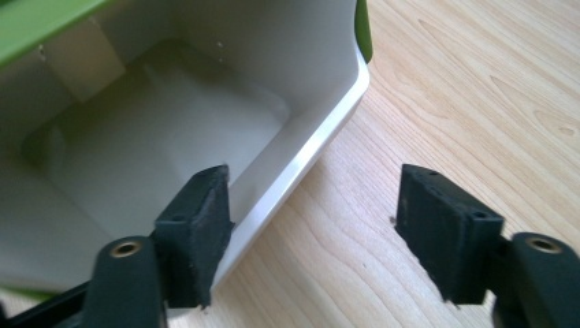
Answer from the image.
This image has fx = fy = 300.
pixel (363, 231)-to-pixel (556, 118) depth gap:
44 mm
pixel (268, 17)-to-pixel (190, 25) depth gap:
46 mm
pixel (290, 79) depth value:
186 mm
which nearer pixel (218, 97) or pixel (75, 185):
Pixel (75, 185)
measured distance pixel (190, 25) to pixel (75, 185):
128 mm
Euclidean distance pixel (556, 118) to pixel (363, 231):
173 mm
